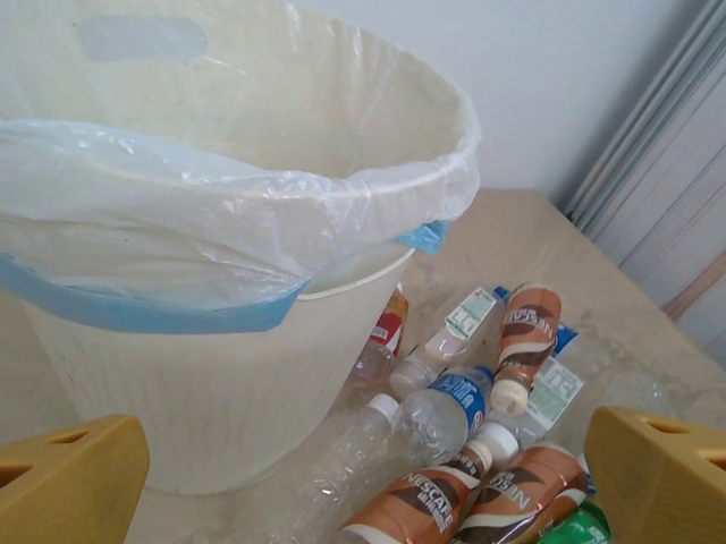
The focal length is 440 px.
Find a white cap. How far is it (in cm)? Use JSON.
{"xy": [511, 396], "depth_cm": 40.1}
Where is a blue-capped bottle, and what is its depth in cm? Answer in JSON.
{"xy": [435, 419], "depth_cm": 37.7}
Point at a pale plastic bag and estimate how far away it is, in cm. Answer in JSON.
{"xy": [137, 197], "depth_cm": 12.9}
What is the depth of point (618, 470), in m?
0.081
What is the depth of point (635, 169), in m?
0.790
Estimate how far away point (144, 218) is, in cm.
13.4
